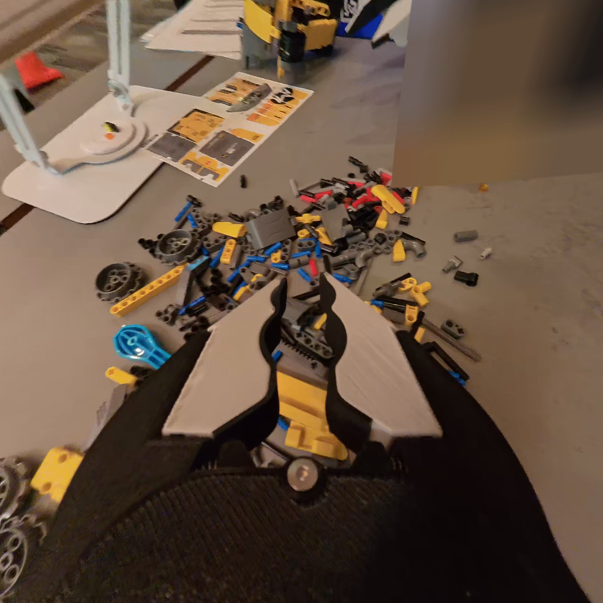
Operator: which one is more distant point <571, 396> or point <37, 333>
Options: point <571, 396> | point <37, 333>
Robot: point <37, 333>
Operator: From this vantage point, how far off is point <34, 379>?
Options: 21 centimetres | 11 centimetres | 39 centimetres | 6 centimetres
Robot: 21 centimetres
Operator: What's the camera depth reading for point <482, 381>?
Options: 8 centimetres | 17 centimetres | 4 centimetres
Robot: 17 centimetres
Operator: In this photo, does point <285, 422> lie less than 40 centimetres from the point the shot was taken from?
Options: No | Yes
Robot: Yes
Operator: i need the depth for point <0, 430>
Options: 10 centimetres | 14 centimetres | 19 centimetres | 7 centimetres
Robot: 19 centimetres
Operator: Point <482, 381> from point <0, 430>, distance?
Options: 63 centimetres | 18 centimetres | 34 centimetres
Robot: 34 centimetres
